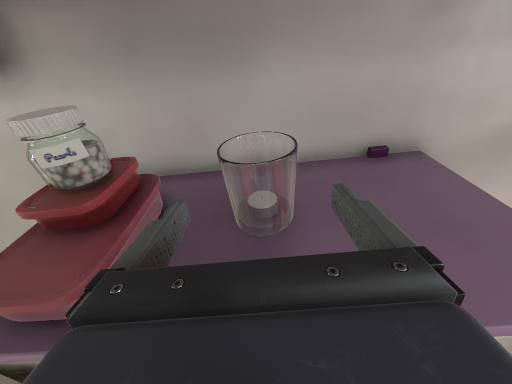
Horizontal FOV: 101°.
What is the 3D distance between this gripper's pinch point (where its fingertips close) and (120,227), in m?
0.148

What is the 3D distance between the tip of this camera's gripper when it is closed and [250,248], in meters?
0.077

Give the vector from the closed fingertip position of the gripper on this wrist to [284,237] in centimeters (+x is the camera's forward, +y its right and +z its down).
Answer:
(6.5, 2.9, 4.1)

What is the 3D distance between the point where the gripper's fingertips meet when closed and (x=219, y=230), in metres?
0.103

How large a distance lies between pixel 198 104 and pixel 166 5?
11.2 cm

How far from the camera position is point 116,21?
257 millimetres

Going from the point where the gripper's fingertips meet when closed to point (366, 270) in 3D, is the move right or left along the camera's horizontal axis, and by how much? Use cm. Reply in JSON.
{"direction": "right", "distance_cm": 3.3}

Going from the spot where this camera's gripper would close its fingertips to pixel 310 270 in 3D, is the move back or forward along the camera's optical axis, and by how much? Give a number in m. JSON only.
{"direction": "back", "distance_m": 0.095}

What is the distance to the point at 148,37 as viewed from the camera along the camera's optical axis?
26.6 cm

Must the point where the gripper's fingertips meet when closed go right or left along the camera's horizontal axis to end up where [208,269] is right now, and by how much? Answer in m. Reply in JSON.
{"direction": "left", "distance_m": 0.019}

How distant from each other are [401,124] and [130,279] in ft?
1.312

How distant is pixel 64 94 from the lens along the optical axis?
30.3 centimetres

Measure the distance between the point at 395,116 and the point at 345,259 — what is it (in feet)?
1.126

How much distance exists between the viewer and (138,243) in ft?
0.375

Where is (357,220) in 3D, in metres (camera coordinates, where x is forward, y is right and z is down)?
(0.118, 0.056, 0.016)

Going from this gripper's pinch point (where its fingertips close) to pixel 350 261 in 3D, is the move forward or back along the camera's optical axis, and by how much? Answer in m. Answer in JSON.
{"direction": "back", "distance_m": 0.094}

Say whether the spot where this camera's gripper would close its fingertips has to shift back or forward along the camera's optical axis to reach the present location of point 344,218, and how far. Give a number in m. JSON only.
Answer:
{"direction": "back", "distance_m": 0.026}

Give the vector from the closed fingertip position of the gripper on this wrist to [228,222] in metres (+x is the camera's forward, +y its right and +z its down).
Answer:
(0.095, -0.036, 0.029)

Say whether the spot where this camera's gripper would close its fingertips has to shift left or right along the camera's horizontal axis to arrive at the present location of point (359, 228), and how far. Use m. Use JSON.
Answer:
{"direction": "right", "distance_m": 0.055}

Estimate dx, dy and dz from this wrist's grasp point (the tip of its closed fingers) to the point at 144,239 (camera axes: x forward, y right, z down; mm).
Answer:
(-47, -64, 18)
